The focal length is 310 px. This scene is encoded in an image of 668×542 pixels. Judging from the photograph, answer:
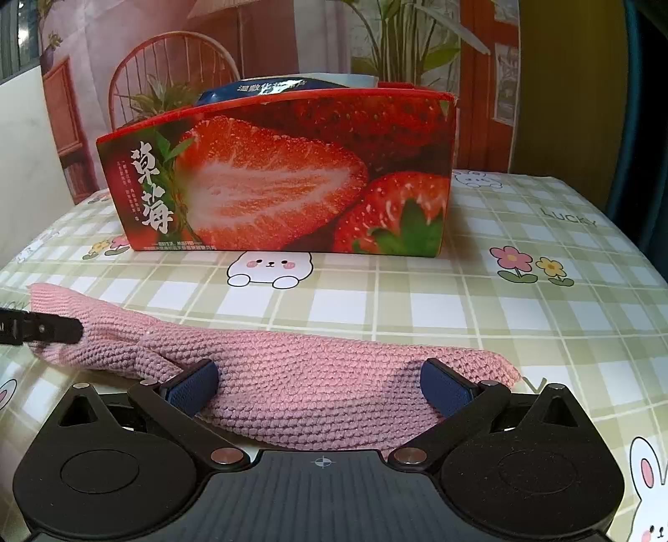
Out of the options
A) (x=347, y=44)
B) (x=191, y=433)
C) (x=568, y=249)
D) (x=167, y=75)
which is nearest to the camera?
(x=191, y=433)

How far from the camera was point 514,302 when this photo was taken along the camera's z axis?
200 millimetres

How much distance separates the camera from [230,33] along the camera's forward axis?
438 millimetres

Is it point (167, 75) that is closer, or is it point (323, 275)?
point (323, 275)

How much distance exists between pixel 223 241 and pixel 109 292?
0.410 ft

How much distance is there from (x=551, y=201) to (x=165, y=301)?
0.488 metres

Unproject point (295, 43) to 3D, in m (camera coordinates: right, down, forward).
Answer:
(-0.042, -0.453, 0.438)

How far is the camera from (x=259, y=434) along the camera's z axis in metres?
0.124

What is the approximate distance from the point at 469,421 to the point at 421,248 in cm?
19.5

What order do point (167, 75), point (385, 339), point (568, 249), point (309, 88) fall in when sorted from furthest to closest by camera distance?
point (167, 75) > point (568, 249) > point (309, 88) > point (385, 339)

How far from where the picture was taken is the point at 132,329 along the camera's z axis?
158 mm

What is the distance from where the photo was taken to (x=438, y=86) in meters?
0.429

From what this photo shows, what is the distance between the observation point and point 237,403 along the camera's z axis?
0.130 metres

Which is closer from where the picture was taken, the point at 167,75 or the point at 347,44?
the point at 347,44

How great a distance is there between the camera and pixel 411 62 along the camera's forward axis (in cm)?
41.5

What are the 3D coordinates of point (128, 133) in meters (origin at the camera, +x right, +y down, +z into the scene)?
(-0.168, -0.140, 0.214)

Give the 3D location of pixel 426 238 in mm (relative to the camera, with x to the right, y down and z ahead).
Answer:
(87, -42, 238)

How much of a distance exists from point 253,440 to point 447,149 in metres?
0.212

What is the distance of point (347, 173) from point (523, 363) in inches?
6.94

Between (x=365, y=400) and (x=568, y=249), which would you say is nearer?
(x=365, y=400)

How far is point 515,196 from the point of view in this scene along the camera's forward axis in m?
0.352

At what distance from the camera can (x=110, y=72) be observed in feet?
1.691

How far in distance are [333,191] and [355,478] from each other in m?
0.206
